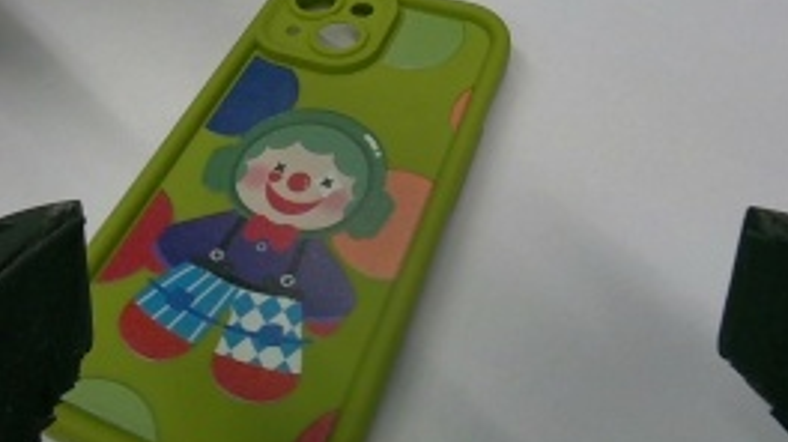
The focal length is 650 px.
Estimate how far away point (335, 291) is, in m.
0.144
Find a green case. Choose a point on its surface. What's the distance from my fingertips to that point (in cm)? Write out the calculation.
Where the fingertips would meet: at (391, 211), depth ≈ 11.2 cm
Green case: at (264, 243), depth ≈ 15.3 cm
Forward = object depth - fingertip depth = 15.3 - 11.2 = 4.1 cm
Right of the fingertips ≈ -2.7 cm
Down from the fingertips ≈ 1.0 cm
Straight-line distance = sqrt(forward^2 + right^2 + down^2) = sqrt(4.1^2 + (-2.7)^2 + 1.0^2) = 5.0 cm
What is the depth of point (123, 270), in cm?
15.1
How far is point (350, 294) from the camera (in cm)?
14.4
